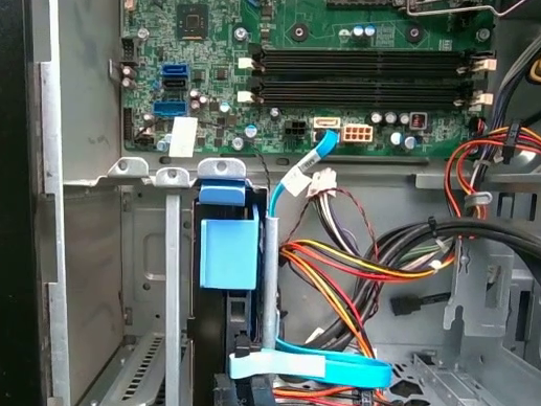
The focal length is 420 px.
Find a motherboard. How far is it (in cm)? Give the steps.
Pixel: (276, 61)
Edges: (121, 63), (494, 68)
Apparent span = √((494 - 121)² + (68 - 63)²) = 373 px
Real span ≈ 23.6 cm
Depth = focal length × real span / apparent span = 420 × 23.6 / 373 = 26.6 cm
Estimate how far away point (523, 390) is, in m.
0.232
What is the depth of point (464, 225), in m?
0.234
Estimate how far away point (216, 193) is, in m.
0.146
